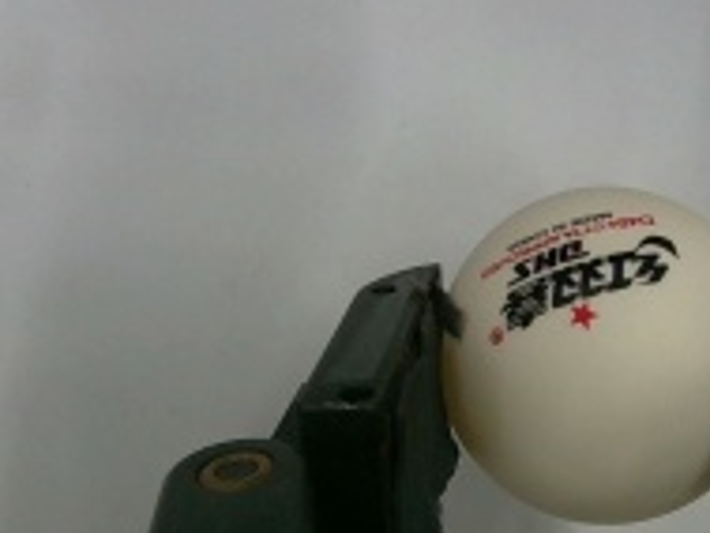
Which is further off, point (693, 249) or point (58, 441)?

point (58, 441)

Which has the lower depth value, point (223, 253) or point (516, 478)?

point (516, 478)

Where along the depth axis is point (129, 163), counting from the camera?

6.6 inches

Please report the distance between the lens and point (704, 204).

6.1 inches

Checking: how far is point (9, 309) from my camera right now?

6.5 inches

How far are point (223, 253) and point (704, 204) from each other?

3.7 inches

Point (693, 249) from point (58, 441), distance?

5.0 inches

